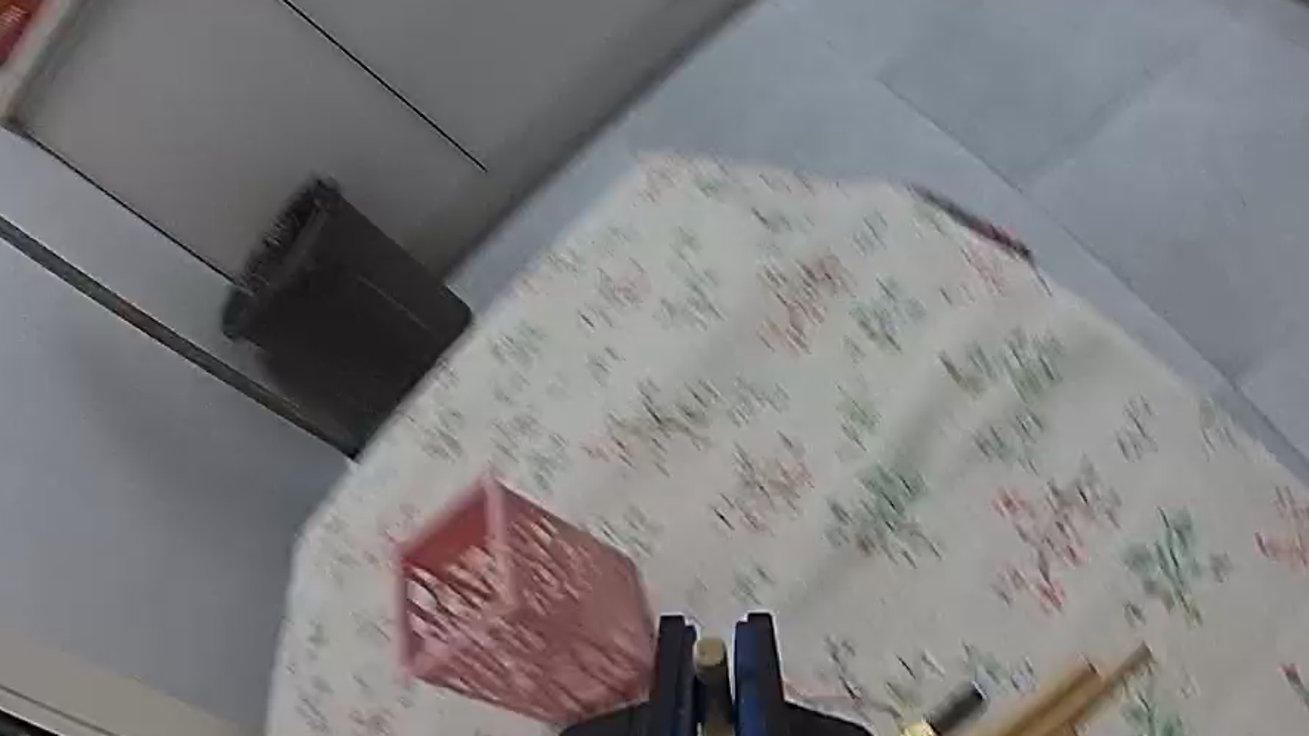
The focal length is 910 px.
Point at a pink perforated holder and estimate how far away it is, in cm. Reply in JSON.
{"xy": [530, 617], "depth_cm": 36.4}
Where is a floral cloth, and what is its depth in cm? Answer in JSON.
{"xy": [809, 396], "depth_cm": 45.1}
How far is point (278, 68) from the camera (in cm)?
111.2
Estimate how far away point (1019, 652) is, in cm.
31.8
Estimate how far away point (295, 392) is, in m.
1.233
